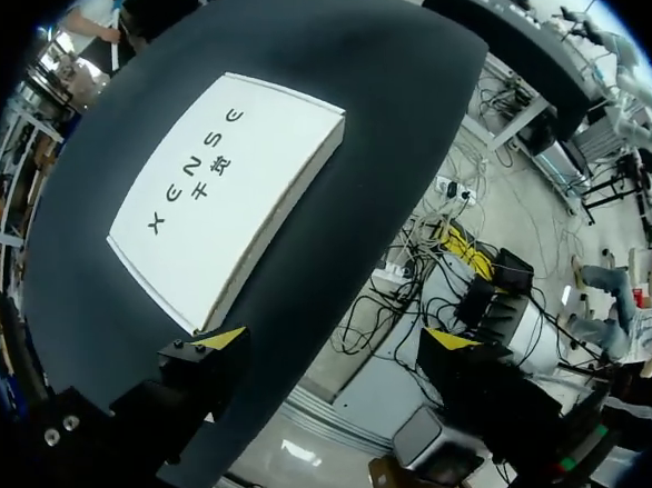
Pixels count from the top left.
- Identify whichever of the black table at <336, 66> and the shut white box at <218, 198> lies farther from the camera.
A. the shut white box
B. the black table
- B
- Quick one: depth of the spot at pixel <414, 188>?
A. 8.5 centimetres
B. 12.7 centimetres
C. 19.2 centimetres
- C
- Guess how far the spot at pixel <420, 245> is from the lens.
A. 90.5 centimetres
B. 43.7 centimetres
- A
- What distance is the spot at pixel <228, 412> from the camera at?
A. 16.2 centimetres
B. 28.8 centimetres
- A
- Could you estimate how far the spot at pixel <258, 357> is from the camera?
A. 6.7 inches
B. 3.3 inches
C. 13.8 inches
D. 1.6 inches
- A
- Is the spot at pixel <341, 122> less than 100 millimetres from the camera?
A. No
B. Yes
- A
